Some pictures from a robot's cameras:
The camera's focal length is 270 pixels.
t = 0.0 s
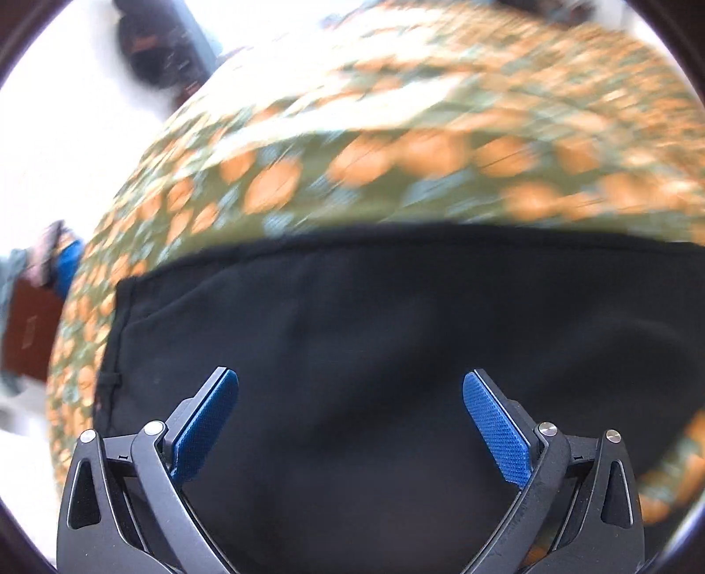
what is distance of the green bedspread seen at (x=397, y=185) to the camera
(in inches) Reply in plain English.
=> Roughly 6.4 inches from the viewpoint.
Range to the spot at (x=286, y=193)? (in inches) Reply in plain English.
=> It's about 7.1 inches away.
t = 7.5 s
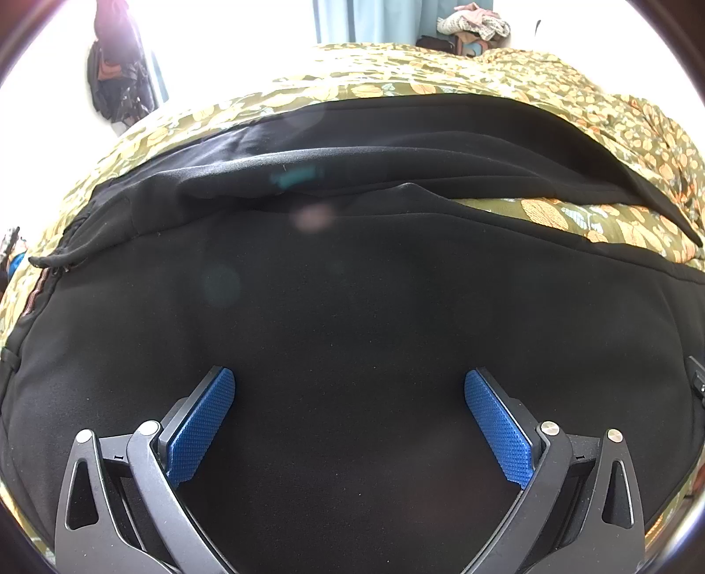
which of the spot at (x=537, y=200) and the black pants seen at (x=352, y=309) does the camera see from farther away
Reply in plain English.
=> The spot at (x=537, y=200), I'd say.
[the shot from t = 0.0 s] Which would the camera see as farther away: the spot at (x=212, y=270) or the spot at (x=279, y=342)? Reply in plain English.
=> My answer is the spot at (x=212, y=270).
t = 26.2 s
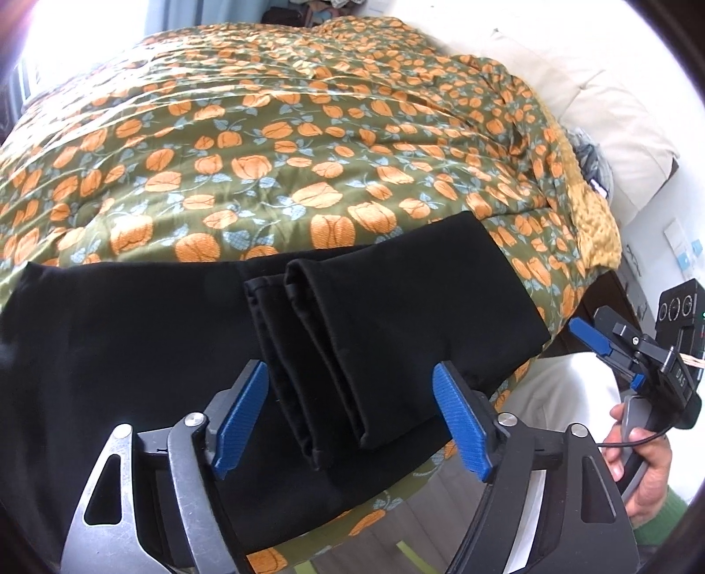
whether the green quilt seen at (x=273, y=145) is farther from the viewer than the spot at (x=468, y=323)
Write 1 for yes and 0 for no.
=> 1
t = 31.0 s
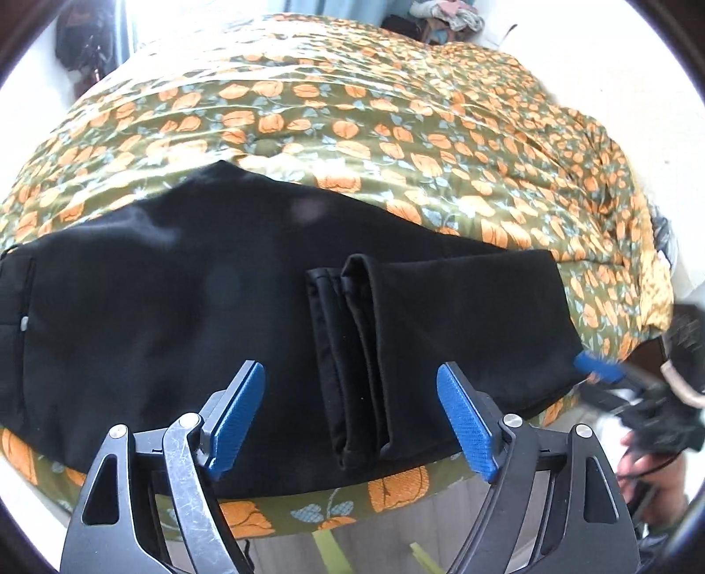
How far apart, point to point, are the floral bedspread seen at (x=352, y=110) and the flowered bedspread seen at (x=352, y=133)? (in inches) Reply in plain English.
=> Looks like 2.3 inches.
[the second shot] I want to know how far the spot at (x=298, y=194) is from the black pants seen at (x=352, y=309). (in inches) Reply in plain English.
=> Approximately 2.6 inches.
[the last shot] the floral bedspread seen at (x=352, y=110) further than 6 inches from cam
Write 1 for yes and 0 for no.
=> 1
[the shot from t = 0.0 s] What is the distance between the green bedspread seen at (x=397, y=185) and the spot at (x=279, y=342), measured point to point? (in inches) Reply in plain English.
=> Close to 4.7 inches.
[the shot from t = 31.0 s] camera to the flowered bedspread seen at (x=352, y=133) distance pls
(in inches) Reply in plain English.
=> I'd say 12.6 inches.
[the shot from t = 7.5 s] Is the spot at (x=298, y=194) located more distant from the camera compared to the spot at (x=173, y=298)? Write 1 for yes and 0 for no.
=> 1
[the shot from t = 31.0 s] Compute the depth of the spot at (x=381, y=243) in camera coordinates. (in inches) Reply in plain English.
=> Approximately 8.5 inches.
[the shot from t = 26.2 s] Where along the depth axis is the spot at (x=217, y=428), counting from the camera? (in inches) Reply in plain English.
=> Its depth is about 2.7 inches.
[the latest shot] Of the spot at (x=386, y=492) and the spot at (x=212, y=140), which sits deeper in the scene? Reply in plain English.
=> The spot at (x=212, y=140) lies farther out.
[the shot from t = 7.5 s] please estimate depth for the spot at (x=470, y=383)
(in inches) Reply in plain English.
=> The spot at (x=470, y=383) sits about 3.5 inches away.
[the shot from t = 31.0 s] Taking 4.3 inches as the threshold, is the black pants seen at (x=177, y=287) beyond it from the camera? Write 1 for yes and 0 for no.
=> 1
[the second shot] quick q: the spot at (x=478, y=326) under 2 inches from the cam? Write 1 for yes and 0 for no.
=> 0
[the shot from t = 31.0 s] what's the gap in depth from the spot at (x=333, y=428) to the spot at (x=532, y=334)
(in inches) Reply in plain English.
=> Looks like 2.9 inches.
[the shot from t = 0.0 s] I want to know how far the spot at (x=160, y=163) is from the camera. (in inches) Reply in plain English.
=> Roughly 12.3 inches.
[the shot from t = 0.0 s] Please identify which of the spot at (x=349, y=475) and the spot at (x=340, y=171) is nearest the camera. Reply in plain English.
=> I'd say the spot at (x=349, y=475).
